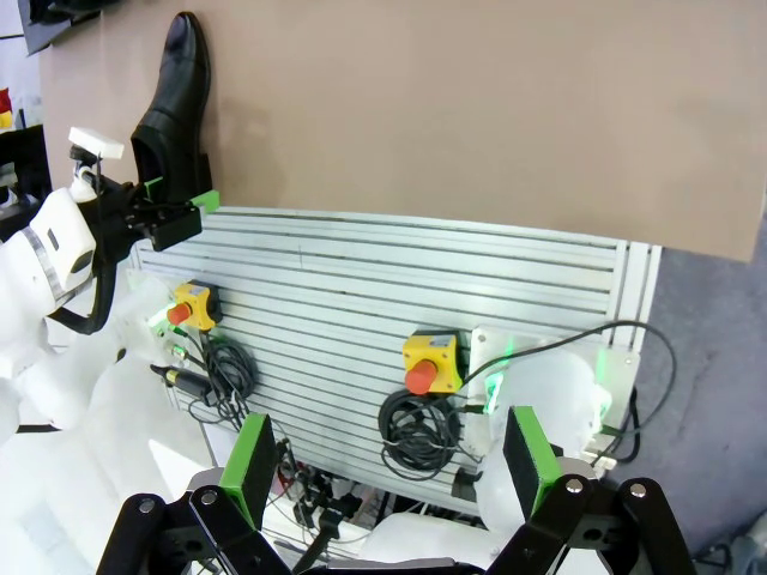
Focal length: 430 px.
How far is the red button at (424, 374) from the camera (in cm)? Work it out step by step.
True span ≈ 4.9 cm
Opposite edges: (409, 390), (434, 364)
Span in the image = √((434 − 409)² + (390 − 364)²) = 36 px
Depth = focal length × true span ÷ span in the image = 430 × 4.9 ÷ 36 = 58.5 cm
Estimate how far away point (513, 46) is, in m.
0.33
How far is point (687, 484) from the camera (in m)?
1.31
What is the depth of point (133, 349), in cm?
79.8
